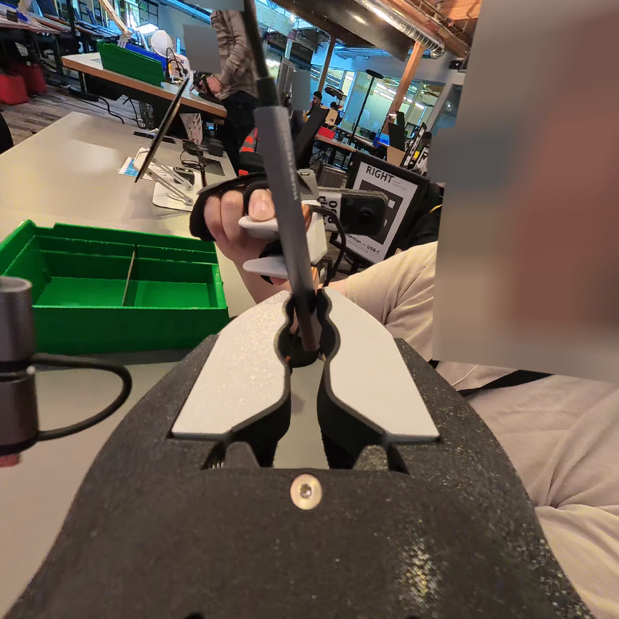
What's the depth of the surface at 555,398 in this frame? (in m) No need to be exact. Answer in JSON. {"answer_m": 0.27}
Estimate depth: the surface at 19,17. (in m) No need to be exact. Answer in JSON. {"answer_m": 3.20}
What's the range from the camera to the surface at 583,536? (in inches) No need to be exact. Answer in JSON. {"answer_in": 8}
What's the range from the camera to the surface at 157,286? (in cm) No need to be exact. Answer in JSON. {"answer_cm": 53}
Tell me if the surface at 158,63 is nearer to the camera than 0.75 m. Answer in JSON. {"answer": false}
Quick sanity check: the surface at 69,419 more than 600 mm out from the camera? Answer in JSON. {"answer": false}
